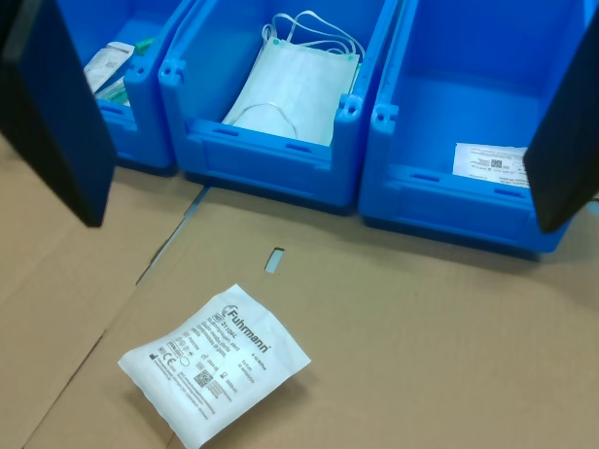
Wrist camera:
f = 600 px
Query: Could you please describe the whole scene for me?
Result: A white printed packet lies on a brown cardboard-like surface, with a row of open plastic containers behind it. The containers hold various items, including what look like face masks with ear loops in the middle one. Two dark gripper fingers frame the view on the left and right.
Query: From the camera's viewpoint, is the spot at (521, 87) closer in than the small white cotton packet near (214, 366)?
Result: No
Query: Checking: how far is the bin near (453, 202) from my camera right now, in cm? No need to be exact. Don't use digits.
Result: Forty-three centimetres
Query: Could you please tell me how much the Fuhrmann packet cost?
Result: I'm sorry, but the packet's price can't be determined from this photo.
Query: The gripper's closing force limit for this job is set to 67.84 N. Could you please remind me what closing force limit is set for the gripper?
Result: The gripper's closing force limit is set to 67.84 N.
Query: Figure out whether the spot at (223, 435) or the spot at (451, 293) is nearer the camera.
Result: The spot at (223, 435)
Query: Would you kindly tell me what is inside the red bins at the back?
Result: The bins are actually blue, not red.
